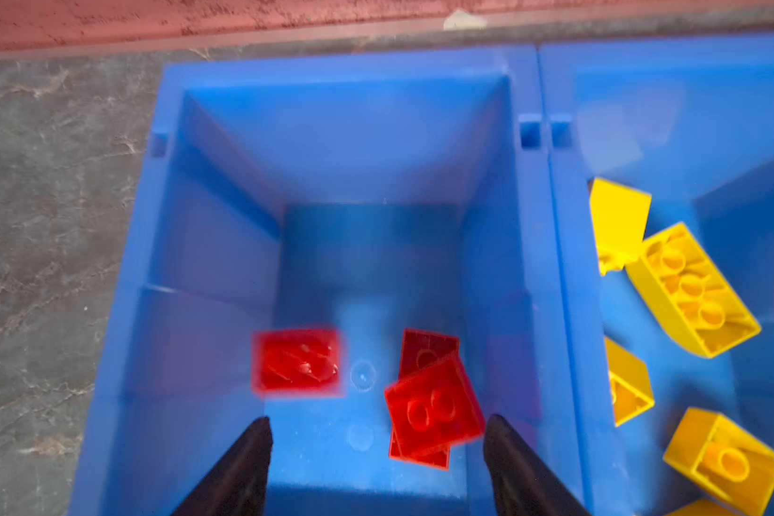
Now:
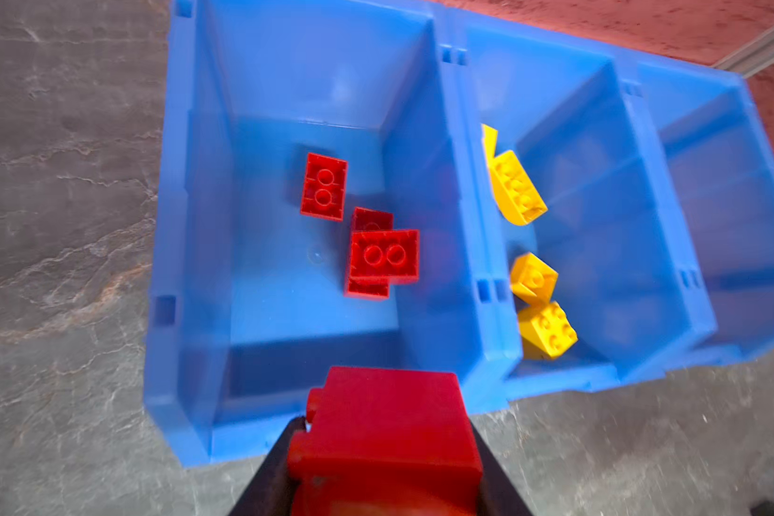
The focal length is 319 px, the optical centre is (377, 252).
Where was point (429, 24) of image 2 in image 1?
[506, 84]
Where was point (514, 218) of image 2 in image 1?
[687, 341]
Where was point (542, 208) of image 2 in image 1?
[749, 326]
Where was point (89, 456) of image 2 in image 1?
out of view
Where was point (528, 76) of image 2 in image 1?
[719, 119]
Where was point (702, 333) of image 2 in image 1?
out of view
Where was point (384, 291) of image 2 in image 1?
[442, 458]
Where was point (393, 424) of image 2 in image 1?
moved
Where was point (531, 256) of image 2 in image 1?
[719, 418]
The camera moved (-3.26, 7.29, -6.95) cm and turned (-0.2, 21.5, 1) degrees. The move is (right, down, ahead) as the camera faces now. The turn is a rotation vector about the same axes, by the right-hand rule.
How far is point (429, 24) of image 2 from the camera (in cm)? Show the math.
Same point in image 1: (506, 84)
Lens distortion: small, but non-square pixels can throw off triangulation
Depth ≈ 19.8 cm
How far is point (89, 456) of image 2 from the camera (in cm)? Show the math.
Same point in image 1: out of view, so can't triangulate
Depth ≈ 19.0 cm
